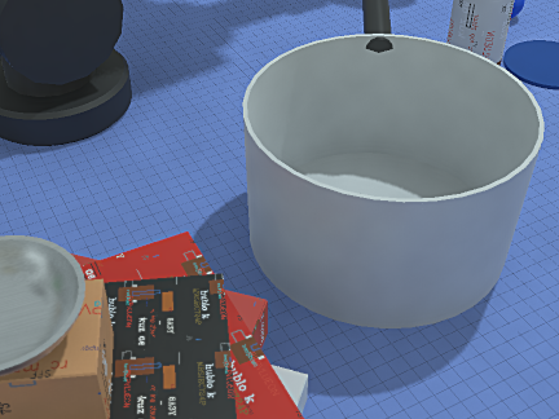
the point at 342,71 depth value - 623 millimeters
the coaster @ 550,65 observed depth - 789 millimeters
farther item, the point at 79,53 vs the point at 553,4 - the point at 553,4
